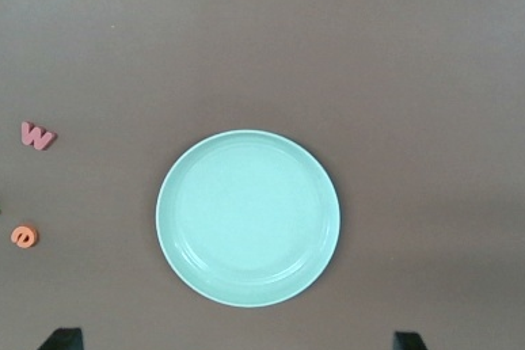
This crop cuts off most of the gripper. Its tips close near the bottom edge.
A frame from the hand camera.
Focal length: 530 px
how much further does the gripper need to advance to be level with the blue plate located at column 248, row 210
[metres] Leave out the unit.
0.42
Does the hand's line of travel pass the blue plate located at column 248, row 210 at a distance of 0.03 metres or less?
no
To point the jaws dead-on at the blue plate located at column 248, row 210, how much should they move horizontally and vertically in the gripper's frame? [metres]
left by 0.02 / down by 0.05
